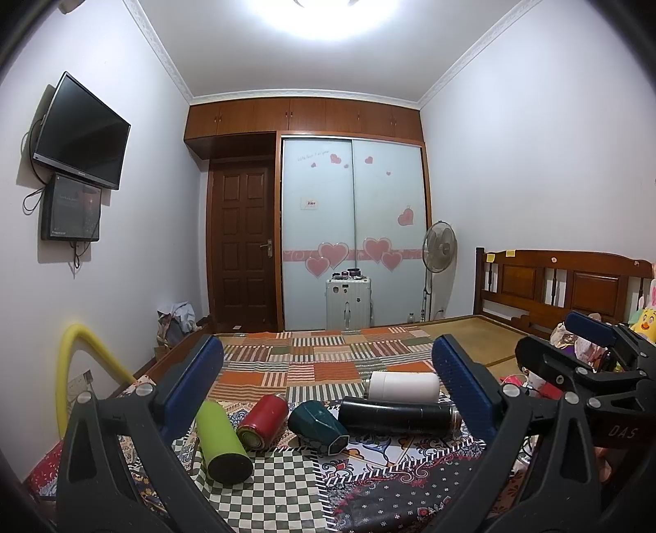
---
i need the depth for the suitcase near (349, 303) In camera coordinates, the suitcase near (349, 303) has a depth of 2.009m.
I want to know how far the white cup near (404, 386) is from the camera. The z-distance from the camera to the white cup near (404, 386) is 0.403m.
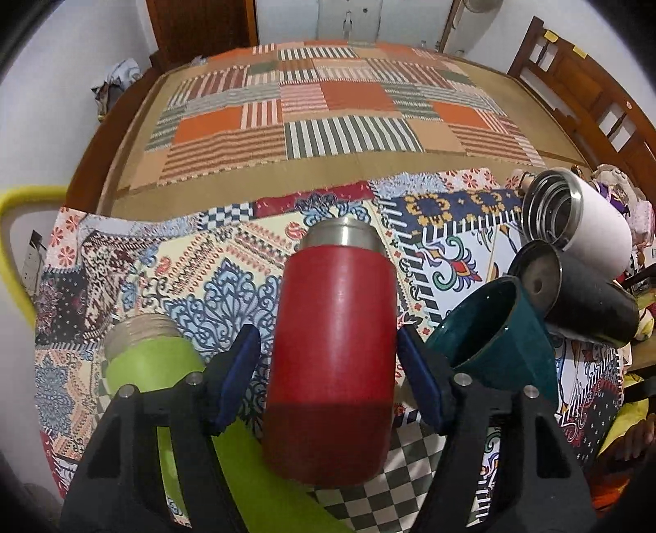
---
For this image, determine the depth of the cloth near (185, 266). The z-distance from the camera to the cloth near (185, 266) is 0.168m.
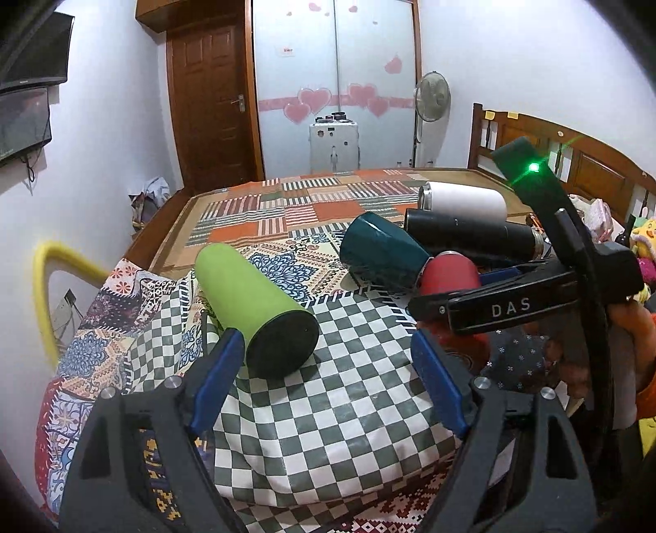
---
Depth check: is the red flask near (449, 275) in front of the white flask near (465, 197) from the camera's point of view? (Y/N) Y
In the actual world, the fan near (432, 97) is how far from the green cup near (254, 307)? The actual distance between the fan near (432, 97) and the green cup near (254, 307) is close to 2.015m.
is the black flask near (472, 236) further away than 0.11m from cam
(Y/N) Y
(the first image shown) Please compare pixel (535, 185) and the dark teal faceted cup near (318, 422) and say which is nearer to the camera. In the comparison between pixel (535, 185) and the dark teal faceted cup near (318, 422), the closer to the camera is the dark teal faceted cup near (318, 422).
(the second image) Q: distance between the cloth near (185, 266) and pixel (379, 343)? Between the cloth near (185, 266) and pixel (379, 343), the distance is 0.150m.
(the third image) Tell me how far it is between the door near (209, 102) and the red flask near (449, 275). Taking depth into account, the door near (209, 102) and the red flask near (449, 275) are 2.800m apart.
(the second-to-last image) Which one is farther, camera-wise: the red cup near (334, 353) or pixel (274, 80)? Between the red cup near (334, 353) and pixel (274, 80), the object deeper in the scene is pixel (274, 80).
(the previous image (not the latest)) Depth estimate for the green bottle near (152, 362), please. From where the picture was taken, the green bottle near (152, 362) is about 0.088m away.
